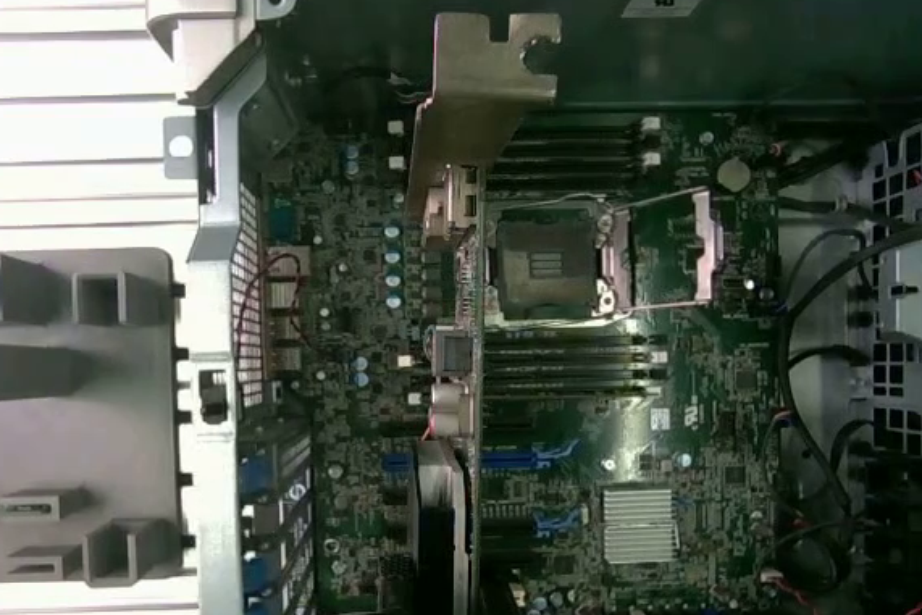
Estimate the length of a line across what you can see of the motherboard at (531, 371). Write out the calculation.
Physical span ≈ 29.2 cm
Edges: (286, 385), (770, 358)
Span in the image = sqrt((770 - 286)^2 + (385 - 358)^2) = 485 px
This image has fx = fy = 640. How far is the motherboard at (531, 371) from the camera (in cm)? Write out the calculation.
Distance = focal length * physical span / span in the image = 640 * 29.2 / 485 = 38.5 cm
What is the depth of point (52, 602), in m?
0.404
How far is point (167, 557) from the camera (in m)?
0.398
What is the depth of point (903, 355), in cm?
36.7
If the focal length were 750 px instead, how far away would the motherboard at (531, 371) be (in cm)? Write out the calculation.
Distance = focal length * physical span / span in the image = 750 * 29.2 / 485 = 45.2 cm
